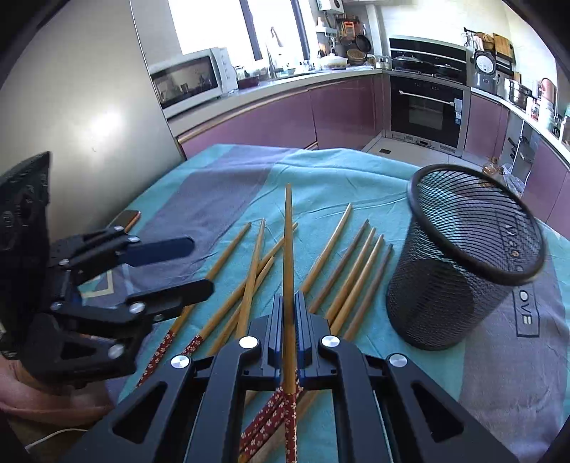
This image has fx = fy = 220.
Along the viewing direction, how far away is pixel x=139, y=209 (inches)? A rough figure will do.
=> About 14 in.
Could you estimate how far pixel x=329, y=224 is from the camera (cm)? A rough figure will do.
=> About 23 cm.
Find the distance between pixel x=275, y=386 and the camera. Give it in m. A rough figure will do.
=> It's about 0.06 m away.
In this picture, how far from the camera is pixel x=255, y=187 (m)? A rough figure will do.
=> Its depth is about 0.30 m.
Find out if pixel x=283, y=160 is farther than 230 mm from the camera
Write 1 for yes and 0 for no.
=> 1
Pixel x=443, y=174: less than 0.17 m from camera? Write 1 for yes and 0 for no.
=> 1
